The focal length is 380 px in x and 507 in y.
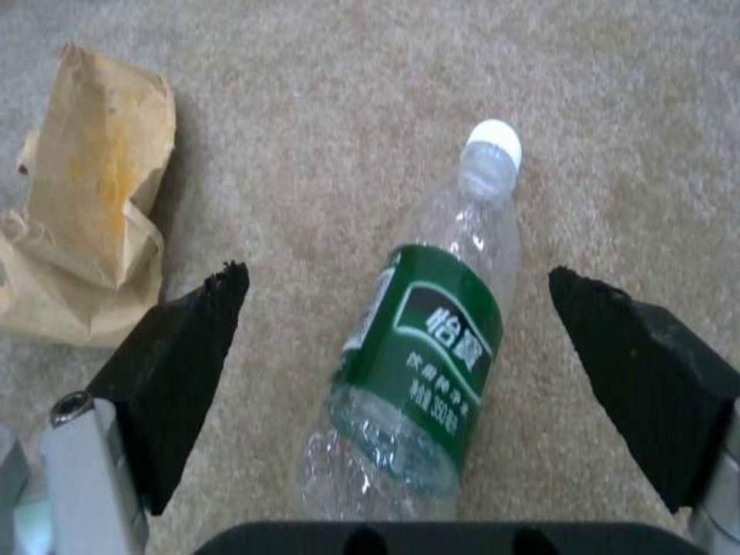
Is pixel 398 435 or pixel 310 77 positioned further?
pixel 310 77

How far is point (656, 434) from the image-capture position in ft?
0.277

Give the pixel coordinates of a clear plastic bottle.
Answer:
[432,339]

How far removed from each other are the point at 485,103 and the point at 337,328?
0.162m

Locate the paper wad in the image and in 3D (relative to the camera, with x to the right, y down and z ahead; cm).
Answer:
(92, 201), at (-16.1, -3.3, 21.4)

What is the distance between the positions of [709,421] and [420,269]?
93mm

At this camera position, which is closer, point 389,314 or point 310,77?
point 389,314

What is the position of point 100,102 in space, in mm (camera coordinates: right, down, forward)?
(-186, -90, 254)

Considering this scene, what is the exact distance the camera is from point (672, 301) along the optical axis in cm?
19.4

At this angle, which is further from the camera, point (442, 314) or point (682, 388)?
point (442, 314)

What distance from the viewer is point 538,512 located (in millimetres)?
168

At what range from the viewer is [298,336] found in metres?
0.221

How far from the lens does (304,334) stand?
22.1 cm

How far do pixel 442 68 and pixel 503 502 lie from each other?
0.756ft

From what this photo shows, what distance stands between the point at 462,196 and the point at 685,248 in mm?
133

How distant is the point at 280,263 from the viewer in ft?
0.796

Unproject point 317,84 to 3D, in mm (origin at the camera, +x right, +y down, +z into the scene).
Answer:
(-45, -119, 305)

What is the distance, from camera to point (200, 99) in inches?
12.63

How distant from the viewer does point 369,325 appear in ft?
0.479
